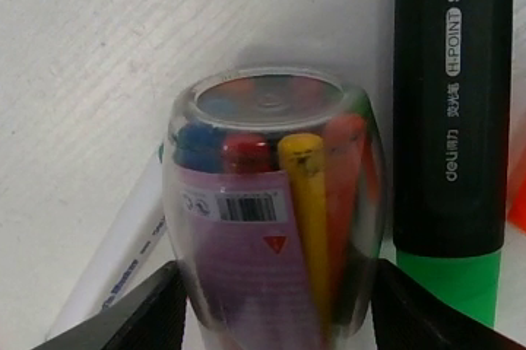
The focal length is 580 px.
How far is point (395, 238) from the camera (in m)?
0.148
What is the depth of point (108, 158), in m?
0.161
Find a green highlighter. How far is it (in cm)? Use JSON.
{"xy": [453, 19], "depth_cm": 12.0}
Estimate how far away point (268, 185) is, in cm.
10.9
